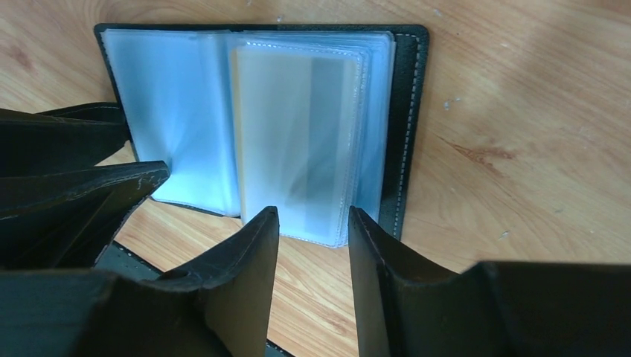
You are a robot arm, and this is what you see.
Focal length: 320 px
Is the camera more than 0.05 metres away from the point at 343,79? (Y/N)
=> Y
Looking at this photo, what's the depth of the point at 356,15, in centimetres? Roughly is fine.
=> Roughly 12 centimetres.
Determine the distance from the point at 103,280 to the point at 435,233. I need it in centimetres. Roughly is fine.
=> That's roughly 14 centimetres.
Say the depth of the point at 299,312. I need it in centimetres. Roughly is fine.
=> Roughly 21 centimetres.
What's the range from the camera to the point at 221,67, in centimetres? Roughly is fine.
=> Depth: 14 centimetres.
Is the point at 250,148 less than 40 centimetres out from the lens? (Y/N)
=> Y
